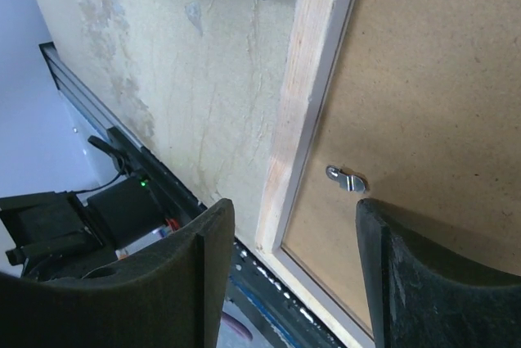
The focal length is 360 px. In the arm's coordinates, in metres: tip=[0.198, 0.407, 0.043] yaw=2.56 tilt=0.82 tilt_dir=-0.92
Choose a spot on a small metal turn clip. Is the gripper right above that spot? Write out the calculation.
Small metal turn clip: at (352, 183)
Going straight down, the gripper lands at: (329, 182)
Gap right in the picture ~ 0.014 m
Gap up in the picture ~ 0.009 m
Picture right, in the arm's axes = (cos(yaw), sin(yaw)) = (cos(2.56), sin(2.56)) = (-0.836, 0.549)
Picture up, in the arm's axes = (-sin(yaw), cos(yaw)) = (-0.549, -0.836)
Move = gap right * picture right + gap up * picture up = 0.014 * (-0.836, 0.549) + 0.009 * (-0.549, -0.836) = (-0.017, 0.000) m
Goal = tip + move = (0.198, 0.407) + (-0.017, 0.000) = (0.181, 0.407) m
Length of the move = sqrt((-0.017)**2 + 0.000**2) = 0.017 m
Lined up (within 0.02 m)? 0.017 < 0.02, so yes
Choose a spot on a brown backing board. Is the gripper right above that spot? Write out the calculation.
Brown backing board: at (482, 114)
Going straight down, the gripper lands at: (329, 182)
Gap right in the picture ~ 0.053 m
Gap up in the picture ~ 0.055 m
Picture right, in the arm's axes = (cos(yaw), sin(yaw)) = (cos(2.56), sin(2.56)) = (-0.836, 0.549)
Picture up, in the arm's axes = (-sin(yaw), cos(yaw)) = (-0.549, -0.836)
Move = gap right * picture right + gap up * picture up = 0.053 * (-0.836, 0.549) + 0.055 * (-0.549, -0.836) = (-0.075, -0.017) m
Goal = tip + move = (0.198, 0.407) + (-0.075, -0.017) = (0.123, 0.390) m
Length of the move = sqrt((-0.075)**2 + (-0.017)**2) = 0.077 m
Lined up (within 0.02 m)? 0.077 >= 0.02, so no
